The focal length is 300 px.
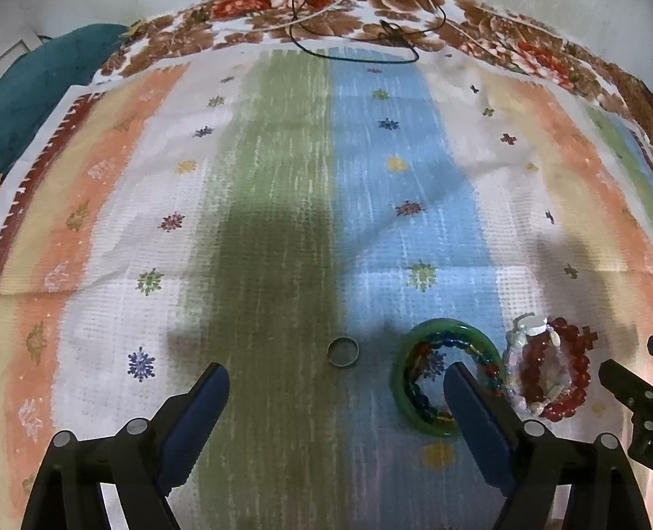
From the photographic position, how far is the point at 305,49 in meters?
0.378

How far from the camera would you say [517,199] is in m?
0.223

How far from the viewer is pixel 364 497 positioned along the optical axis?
128 mm

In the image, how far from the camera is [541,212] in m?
0.219

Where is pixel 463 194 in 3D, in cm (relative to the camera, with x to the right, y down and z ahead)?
(11.2, -6.0, 22.5)

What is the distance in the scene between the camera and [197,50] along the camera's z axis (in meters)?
0.395

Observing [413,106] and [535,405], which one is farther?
[413,106]

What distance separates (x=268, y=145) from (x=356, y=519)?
0.291 m

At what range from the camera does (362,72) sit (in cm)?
33.1

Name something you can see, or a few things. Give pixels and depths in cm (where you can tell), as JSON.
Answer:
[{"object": "teal cloth", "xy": [14, 112]}, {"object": "multicoloured bead bracelet", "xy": [470, 347]}, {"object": "striped cloth", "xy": [283, 185], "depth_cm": 23.3}, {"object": "small metal ring", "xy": [343, 352]}, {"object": "red bead bracelet", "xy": [576, 356]}, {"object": "green bangle", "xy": [449, 329]}]

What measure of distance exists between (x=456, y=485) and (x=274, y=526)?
108mm

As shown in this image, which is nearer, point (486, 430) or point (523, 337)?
point (486, 430)

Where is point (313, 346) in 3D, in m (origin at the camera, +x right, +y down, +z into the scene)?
(-0.008, 0.048, 0.173)

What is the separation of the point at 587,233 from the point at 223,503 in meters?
0.372

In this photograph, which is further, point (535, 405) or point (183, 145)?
point (183, 145)

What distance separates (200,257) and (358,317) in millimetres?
117

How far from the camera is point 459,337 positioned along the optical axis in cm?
17.2

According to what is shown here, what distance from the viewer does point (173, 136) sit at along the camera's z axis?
27.1 cm
